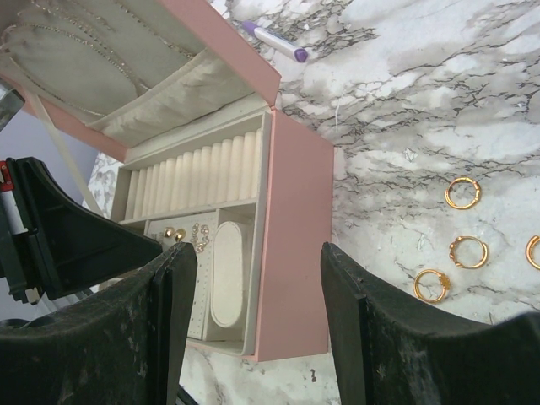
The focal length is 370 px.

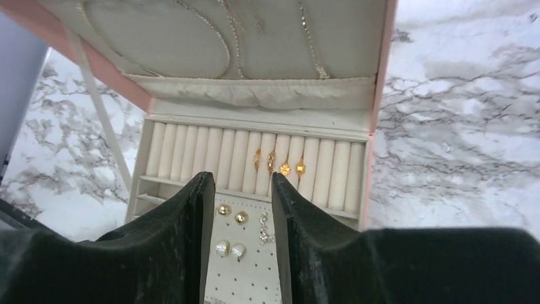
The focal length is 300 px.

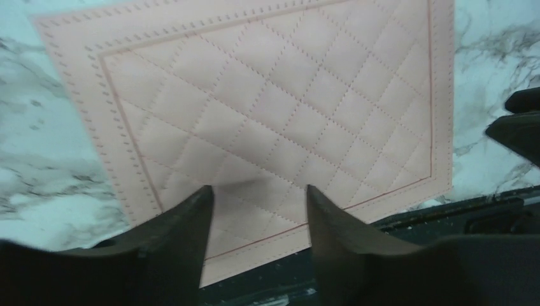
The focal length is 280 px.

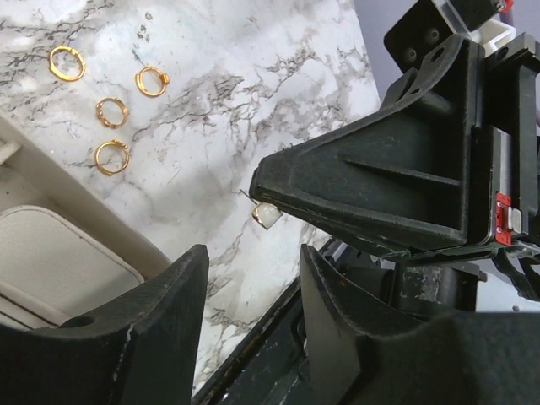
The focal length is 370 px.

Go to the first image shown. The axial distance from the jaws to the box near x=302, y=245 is 68 mm.
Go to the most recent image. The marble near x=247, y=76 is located 251 mm from the end effector's fingertips.
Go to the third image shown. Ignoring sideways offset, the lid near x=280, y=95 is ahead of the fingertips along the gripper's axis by 46 mm.
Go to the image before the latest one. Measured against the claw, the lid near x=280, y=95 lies right.
